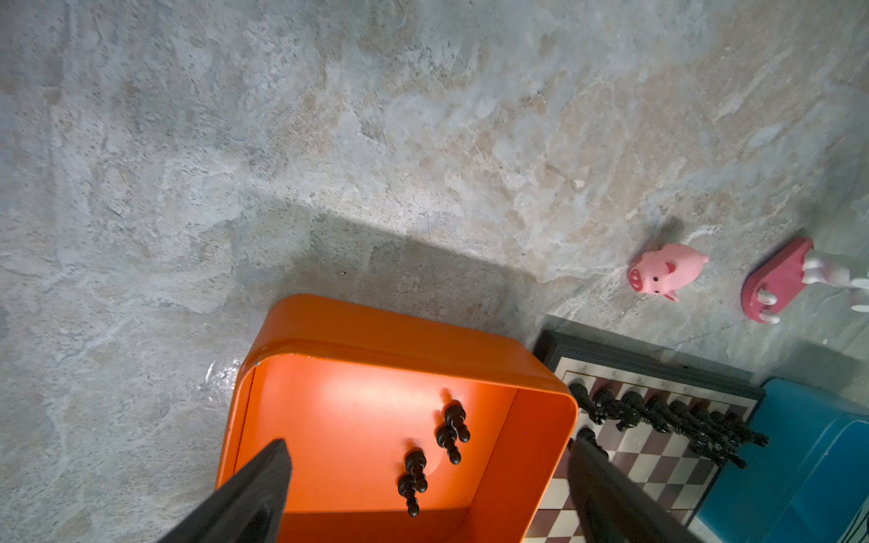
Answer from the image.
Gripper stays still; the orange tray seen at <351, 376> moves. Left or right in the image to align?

right

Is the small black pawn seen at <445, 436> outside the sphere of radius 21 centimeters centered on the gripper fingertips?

no

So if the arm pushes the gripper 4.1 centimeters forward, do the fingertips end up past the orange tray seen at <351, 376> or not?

no

